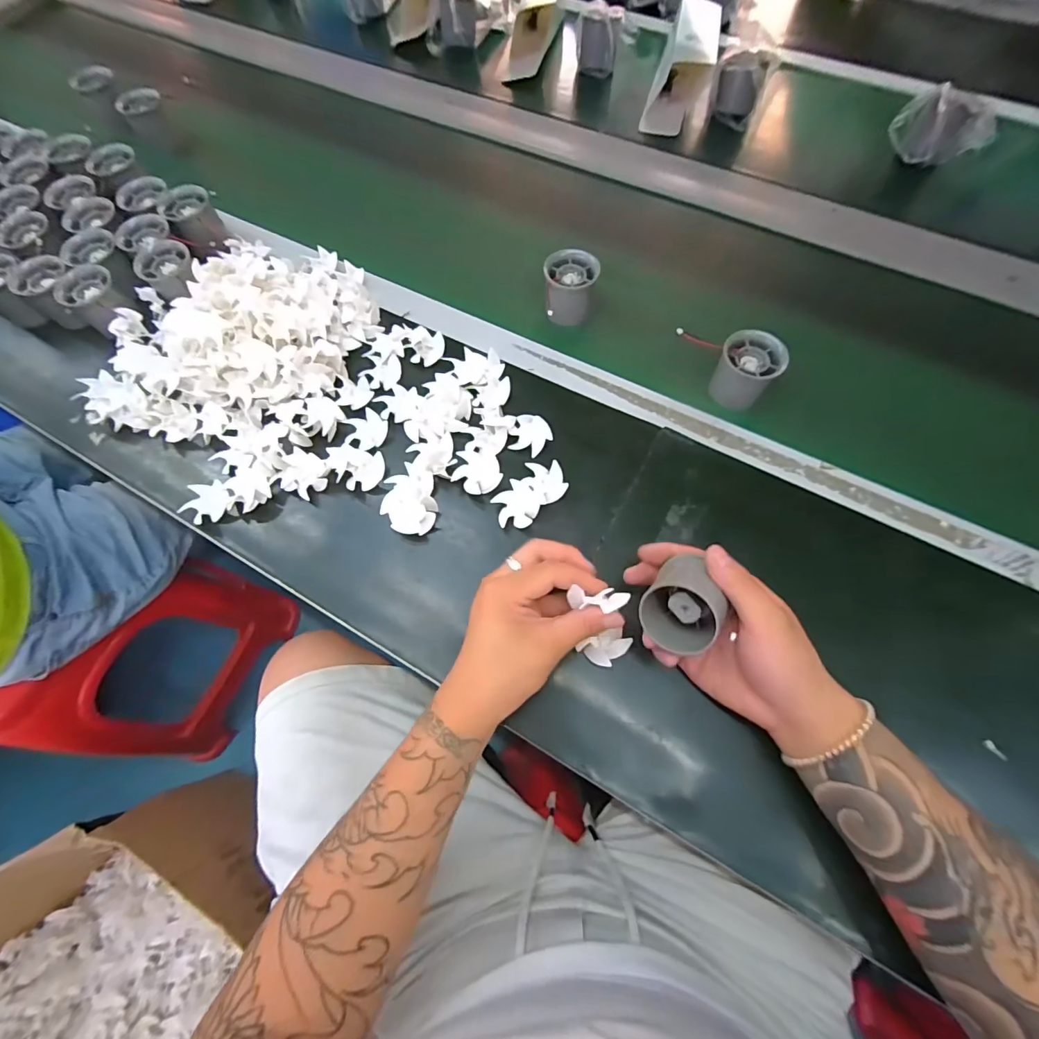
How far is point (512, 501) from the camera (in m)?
0.401
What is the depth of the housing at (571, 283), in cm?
48.3
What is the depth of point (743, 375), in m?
0.412
